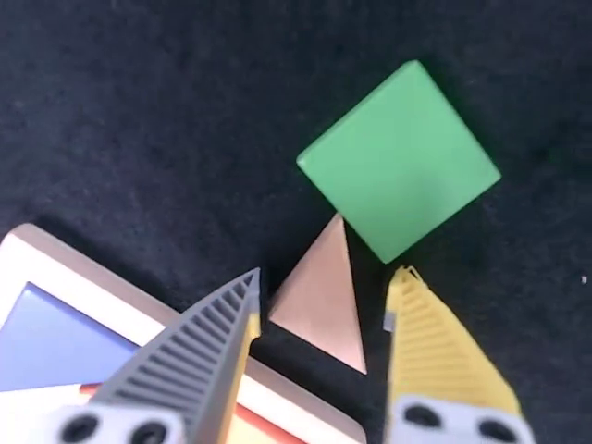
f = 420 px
proximity winner the surface at (454,80) vs the surface at (286,373) = surface at (454,80)
proximity winner the surface at (174,61) vs the surface at (452,293) = surface at (174,61)
sensor-to-surface at (432,137) distance (cm) = 9.6
